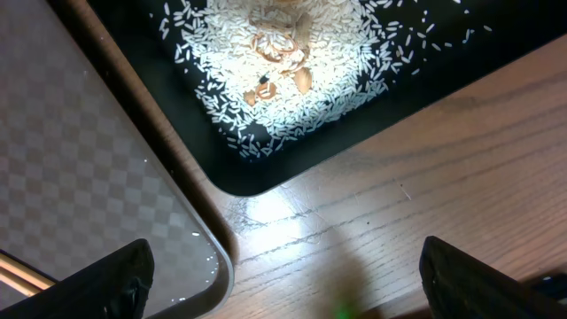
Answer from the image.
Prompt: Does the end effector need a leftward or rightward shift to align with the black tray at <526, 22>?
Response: right

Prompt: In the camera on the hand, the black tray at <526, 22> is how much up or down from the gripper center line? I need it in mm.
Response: up: 74 millimetres

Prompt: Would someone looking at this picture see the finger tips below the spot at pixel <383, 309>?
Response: no

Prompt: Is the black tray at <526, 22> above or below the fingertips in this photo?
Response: above

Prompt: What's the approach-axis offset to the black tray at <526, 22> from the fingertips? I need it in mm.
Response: 129 millimetres

